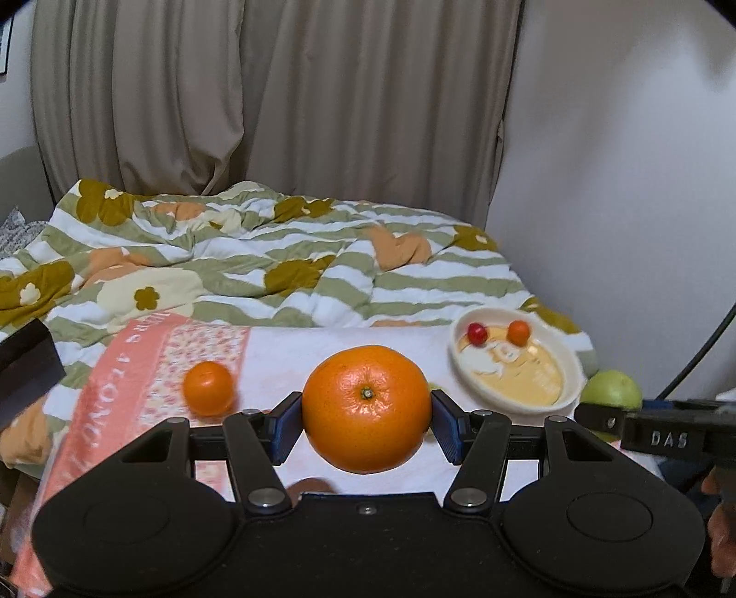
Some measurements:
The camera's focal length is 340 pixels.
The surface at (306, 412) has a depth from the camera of 13.4 centimeters.
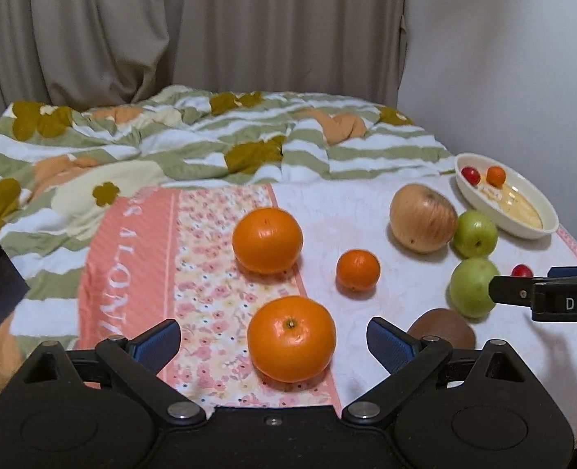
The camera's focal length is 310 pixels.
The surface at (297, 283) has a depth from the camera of 25.7 centimeters.
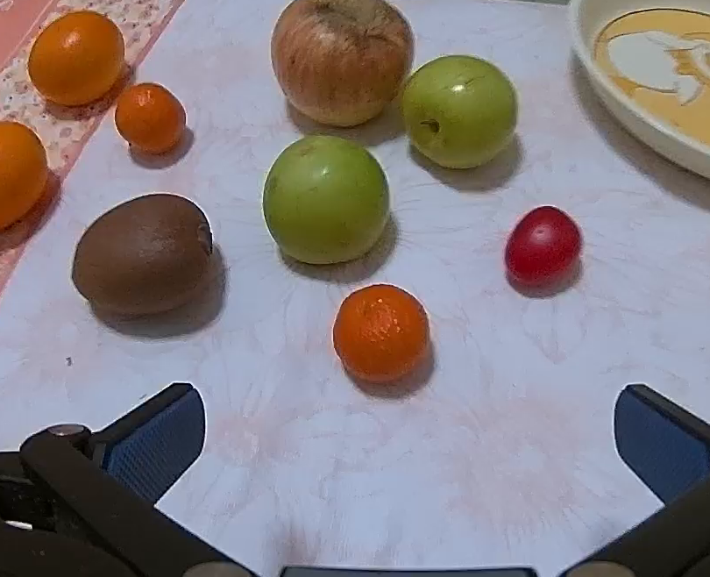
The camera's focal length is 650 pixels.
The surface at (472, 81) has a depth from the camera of 27.7 centimeters.
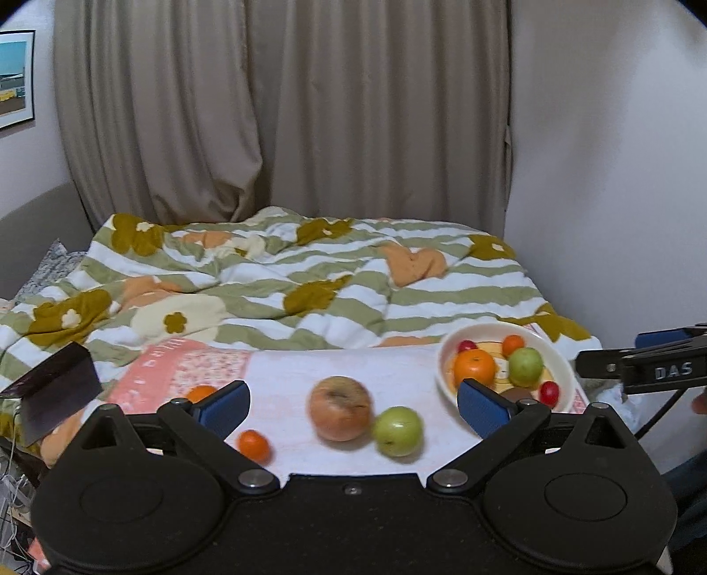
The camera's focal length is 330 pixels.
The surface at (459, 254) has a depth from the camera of 109.0 centimeters.
